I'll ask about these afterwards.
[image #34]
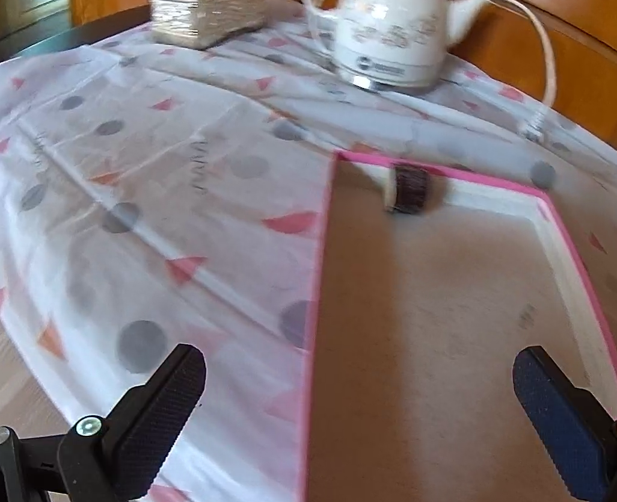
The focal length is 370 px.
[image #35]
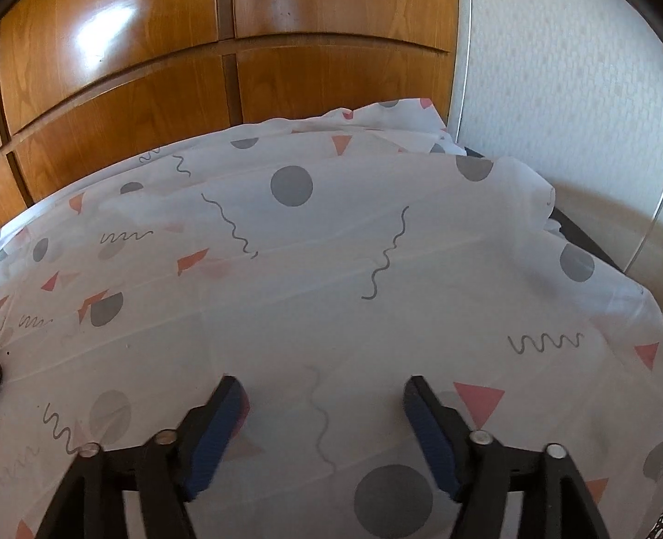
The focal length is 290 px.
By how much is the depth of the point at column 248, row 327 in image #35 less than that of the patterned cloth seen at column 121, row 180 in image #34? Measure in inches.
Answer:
5.0 in
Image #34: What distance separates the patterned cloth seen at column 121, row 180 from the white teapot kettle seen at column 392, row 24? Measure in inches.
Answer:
12.9 in
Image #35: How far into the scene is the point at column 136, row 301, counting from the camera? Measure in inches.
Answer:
6.0 in
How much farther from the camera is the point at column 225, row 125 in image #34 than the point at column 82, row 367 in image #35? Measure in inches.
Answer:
8.5 in
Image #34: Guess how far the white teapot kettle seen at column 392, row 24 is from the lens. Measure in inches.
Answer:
14.0 in
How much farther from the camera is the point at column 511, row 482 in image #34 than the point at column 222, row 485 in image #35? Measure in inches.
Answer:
2.4 in
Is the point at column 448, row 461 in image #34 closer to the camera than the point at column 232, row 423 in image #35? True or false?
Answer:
False
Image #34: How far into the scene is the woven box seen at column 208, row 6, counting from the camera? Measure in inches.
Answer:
16.9 in
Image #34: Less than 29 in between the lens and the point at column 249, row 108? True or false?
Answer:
True
